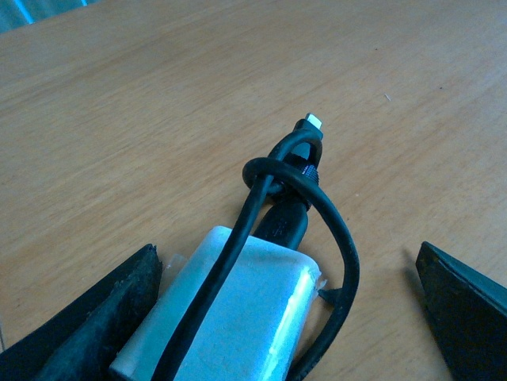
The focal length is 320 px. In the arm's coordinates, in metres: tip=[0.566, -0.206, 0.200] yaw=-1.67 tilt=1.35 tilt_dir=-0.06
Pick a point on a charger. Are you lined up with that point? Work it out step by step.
Charger: pixel (253, 317)
Spot straight below the gripper: (281, 261)
Error right in the image: about -0.008 m
Error up in the image: about -0.023 m
Image right, in the arm's axes = (cos(yaw), sin(yaw)) = (cos(-1.67), sin(-1.67)) = (-0.099, -0.995)
Image up, in the arm's axes = (-sin(yaw), cos(yaw)) = (0.995, -0.099)
Move = error right * image right + error up * image up = -0.008 * (-0.099, -0.995) + (-0.023) * (0.995, -0.099) = (-0.022, 0.010) m
Target = tip + move = (0.566, -0.206) + (-0.022, 0.010) = (0.544, -0.196) m
Length of the move = sqrt((-0.022)^2 + 0.010^2) = 0.024 m
Lined up (within 0.02 m)? 0.024 >= 0.02, so no
